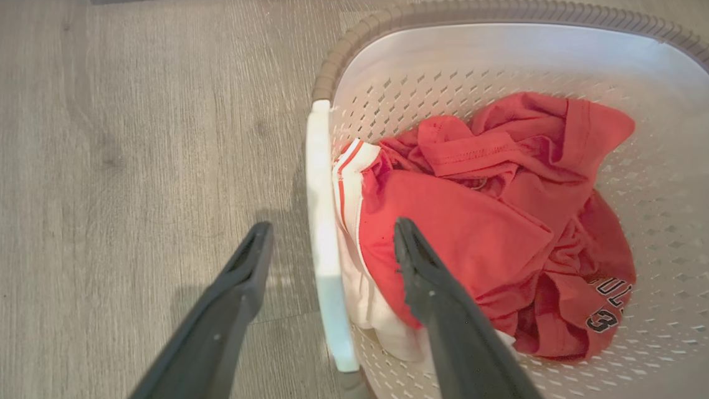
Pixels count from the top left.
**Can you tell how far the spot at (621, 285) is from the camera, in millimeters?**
~261 millimeters

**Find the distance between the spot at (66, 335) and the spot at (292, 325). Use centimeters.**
~18.3 centimeters

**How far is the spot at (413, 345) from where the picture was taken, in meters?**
~0.227 meters

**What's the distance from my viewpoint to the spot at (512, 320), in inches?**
~9.5 inches

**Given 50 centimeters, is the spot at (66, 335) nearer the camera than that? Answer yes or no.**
yes

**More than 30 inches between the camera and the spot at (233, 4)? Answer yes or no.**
no

